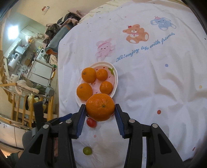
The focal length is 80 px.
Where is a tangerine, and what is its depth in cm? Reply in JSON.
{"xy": [100, 107], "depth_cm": 10.3}
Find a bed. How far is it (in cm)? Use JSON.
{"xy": [155, 84], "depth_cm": 17.7}
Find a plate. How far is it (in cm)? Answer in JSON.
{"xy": [116, 82], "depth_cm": 24.2}
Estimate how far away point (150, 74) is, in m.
0.193
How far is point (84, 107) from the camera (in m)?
0.108
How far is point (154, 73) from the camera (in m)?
0.185
